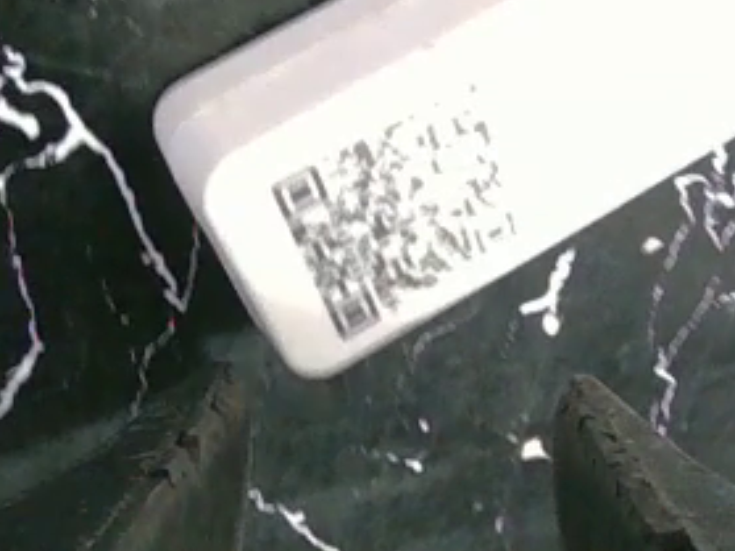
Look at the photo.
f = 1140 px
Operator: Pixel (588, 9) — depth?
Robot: 0.126 metres.
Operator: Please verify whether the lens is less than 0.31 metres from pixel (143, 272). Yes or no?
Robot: Yes.
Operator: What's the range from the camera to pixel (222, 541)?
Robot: 0.135 metres.
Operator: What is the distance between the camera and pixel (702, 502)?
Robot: 0.096 metres.
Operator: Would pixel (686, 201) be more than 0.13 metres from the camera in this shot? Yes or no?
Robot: Yes.
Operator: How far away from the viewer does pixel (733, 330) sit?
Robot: 0.211 metres.
